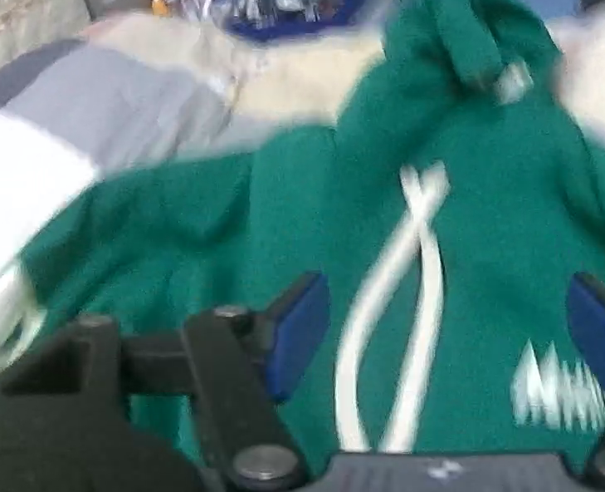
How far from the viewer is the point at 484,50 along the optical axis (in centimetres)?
47.0

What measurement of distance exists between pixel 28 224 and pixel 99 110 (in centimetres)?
15.3

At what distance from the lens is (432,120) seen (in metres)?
0.470

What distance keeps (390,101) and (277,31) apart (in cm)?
69.2

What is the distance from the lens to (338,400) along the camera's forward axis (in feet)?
1.178

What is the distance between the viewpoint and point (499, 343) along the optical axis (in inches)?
13.74

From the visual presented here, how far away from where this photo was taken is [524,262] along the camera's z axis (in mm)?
361

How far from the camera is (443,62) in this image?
0.496m

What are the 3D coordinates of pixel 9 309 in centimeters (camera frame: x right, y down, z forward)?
(-23.3, 5.8, 44.6)

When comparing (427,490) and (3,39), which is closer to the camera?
(427,490)

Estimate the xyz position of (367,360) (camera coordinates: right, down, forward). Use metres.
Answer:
(0.038, 0.071, 0.374)

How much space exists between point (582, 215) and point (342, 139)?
0.615 ft

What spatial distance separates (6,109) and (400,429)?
53.2cm

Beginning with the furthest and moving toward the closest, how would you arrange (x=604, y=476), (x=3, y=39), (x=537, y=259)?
1. (x=3, y=39)
2. (x=537, y=259)
3. (x=604, y=476)

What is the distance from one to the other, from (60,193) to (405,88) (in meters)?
0.341

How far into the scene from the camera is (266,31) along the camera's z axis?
43.49 inches

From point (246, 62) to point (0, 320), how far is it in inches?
17.23

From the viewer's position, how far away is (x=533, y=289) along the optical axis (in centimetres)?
35.4

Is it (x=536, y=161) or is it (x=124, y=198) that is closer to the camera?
(x=536, y=161)

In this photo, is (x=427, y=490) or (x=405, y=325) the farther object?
(x=405, y=325)

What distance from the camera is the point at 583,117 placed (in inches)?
18.08

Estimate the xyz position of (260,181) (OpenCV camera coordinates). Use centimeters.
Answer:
(-3.2, -4.7, 45.8)

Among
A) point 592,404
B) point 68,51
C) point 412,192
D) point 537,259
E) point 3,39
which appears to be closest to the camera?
point 592,404
